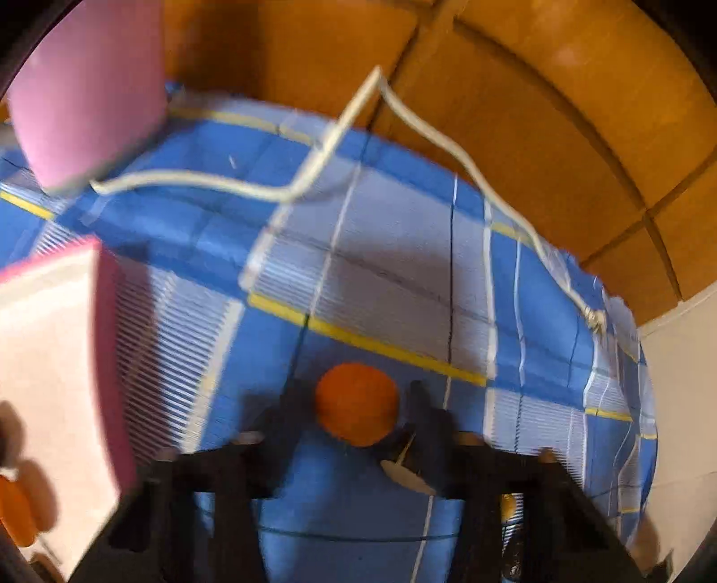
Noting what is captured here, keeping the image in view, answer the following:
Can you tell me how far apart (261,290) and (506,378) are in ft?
0.588

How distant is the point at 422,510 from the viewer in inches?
4.85

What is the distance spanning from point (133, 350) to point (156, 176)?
0.383ft

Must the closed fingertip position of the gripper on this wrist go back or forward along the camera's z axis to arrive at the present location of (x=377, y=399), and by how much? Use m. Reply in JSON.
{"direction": "back", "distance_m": 0.025}

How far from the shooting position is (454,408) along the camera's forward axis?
6.15 inches

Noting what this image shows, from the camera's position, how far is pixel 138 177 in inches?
4.98

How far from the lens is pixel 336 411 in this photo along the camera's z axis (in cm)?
10.3

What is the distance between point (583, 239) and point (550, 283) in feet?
0.561

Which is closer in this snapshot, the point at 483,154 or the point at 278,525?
the point at 278,525

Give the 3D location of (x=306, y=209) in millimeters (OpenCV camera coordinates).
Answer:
(-33, -68, 171)

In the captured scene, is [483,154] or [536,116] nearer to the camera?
[536,116]

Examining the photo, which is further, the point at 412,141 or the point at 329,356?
the point at 412,141

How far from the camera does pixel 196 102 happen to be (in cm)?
17.7

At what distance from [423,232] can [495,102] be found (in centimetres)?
17.2

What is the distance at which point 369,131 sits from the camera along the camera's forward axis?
0.830 ft

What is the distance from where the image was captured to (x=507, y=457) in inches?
2.43

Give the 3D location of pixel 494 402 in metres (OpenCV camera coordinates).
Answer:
(0.097, 0.064, 0.169)

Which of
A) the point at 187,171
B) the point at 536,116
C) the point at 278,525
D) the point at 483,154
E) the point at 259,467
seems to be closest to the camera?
the point at 259,467

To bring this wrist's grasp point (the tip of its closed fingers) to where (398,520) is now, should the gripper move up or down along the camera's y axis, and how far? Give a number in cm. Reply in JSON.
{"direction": "down", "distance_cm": 7.8}

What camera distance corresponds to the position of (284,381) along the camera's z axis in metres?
0.126

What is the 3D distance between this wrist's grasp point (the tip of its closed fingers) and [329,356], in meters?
0.020

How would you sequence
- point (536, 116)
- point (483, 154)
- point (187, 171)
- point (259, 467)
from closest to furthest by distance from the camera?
point (259, 467), point (187, 171), point (536, 116), point (483, 154)

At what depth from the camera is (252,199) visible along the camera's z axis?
15.7 centimetres

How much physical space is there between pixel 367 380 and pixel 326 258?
81 mm

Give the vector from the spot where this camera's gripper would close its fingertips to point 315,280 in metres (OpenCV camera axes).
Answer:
(-0.022, -0.052, 0.021)

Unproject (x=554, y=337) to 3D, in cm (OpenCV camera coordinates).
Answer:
(19.5, 2.5, 22.0)

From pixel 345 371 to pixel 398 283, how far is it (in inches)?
3.21
